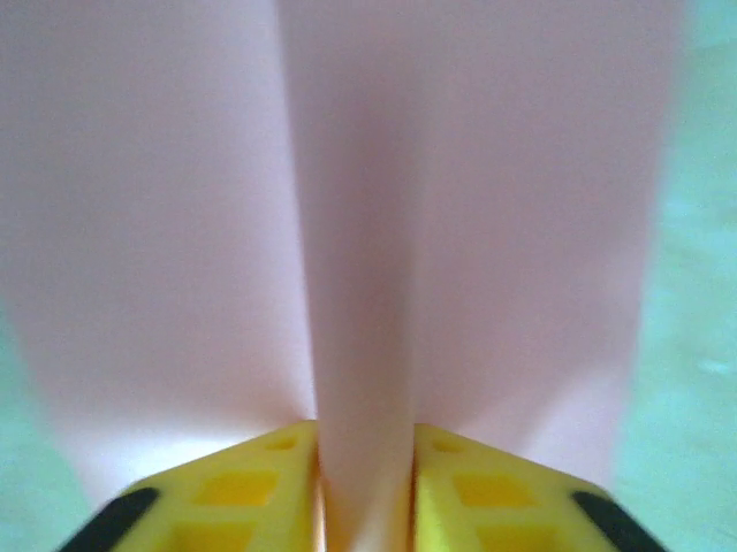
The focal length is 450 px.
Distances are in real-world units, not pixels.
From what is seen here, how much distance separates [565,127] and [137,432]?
12.2cm

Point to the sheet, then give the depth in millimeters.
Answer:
(518, 230), 104 millimeters

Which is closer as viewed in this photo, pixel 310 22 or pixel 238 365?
pixel 310 22

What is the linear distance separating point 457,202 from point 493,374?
46mm

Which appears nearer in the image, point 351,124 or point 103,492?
point 351,124

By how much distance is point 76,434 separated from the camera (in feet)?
0.36

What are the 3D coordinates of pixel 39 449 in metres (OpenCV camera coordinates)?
(-0.078, 0.041, 0.109)

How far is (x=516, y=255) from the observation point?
0.349 ft

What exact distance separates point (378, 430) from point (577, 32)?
0.09 metres

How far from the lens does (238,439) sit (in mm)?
114

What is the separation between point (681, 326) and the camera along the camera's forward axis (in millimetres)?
119

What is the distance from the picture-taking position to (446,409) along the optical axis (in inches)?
4.66

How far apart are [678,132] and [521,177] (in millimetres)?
37

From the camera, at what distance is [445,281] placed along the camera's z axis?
0.348 ft

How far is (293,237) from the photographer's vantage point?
9.8 cm

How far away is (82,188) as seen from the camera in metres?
0.09

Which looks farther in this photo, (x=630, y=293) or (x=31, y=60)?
(x=630, y=293)

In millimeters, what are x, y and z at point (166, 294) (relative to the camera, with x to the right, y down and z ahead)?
(-43, 3, 99)
